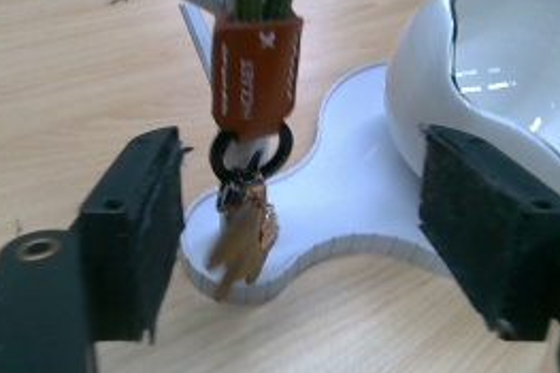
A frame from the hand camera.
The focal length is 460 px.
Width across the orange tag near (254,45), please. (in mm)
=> 24 mm wide.
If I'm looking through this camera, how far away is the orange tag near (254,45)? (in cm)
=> Maybe 12.2 cm.
